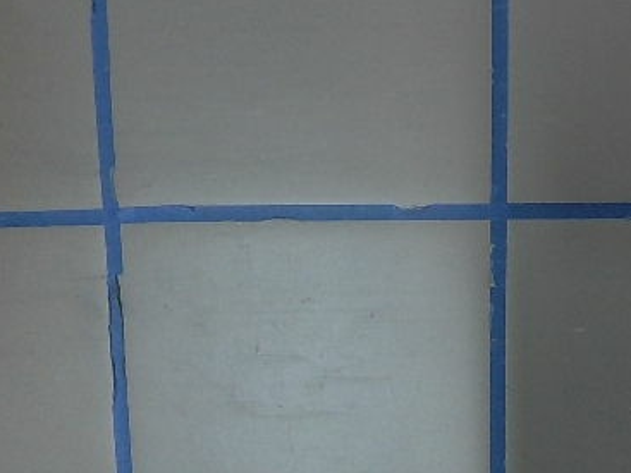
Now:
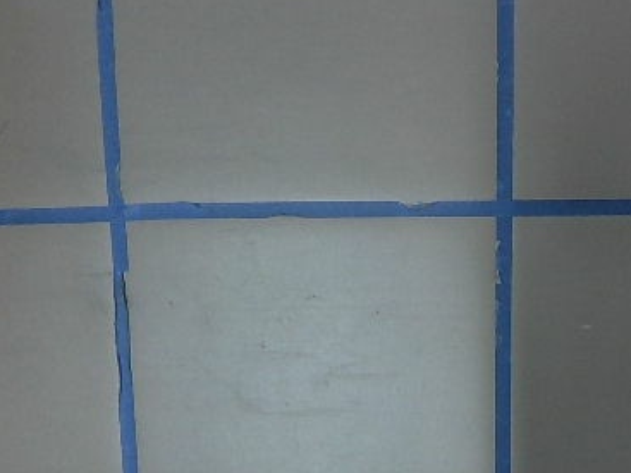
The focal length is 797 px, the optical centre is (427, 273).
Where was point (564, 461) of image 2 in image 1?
[559, 464]
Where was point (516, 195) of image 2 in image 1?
[511, 198]
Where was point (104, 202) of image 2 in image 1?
[98, 205]
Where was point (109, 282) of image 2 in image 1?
[103, 285]
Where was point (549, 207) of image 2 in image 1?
[543, 210]
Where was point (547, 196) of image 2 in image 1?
[541, 200]
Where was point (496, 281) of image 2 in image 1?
[490, 284]
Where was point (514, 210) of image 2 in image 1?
[509, 213]
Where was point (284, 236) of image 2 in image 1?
[279, 239]
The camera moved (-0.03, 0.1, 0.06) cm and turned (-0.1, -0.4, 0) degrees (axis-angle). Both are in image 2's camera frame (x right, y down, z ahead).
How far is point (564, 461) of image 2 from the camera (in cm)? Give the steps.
Same point in image 1: (559, 464)
Lens distortion: small
Without the rotation = (559, 464) rotated by (0.1, 0.4, 0) degrees = (565, 463)
Disparity in y = 463 − 461 = 2 px, too small to triangulate
Estimated depth ≈ 50.6 cm
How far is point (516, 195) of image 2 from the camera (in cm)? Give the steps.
Same point in image 1: (511, 198)
Lens distortion: small
Without the rotation = (511, 198) rotated by (0.1, 0.4, 0) degrees = (517, 197)
Disparity in y = 197 − 195 = 2 px, too small to triangulate
Estimated depth ≈ 48.6 cm
